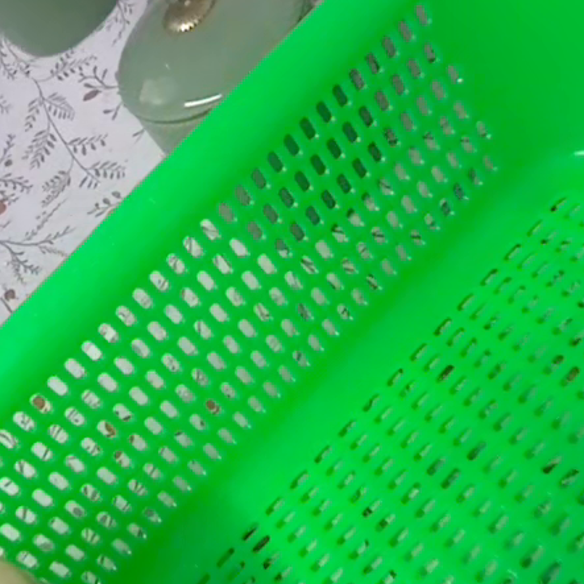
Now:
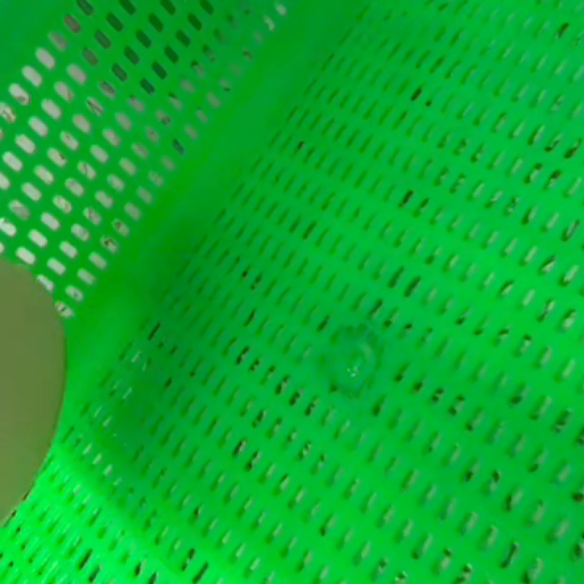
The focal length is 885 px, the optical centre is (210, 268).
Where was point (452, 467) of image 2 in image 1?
out of view
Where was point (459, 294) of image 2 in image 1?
out of view
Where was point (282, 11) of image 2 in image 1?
[449, 214]
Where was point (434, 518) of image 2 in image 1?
out of view
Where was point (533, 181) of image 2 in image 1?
out of view
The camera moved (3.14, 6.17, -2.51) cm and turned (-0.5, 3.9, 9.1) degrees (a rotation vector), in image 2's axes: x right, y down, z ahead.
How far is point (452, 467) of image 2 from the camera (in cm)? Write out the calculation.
Match in image 1: out of view, so can't triangulate
Estimated depth ~ 25.0 cm
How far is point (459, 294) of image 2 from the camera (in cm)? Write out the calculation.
Match in image 1: out of view, so can't triangulate
Estimated depth ~ 27.2 cm
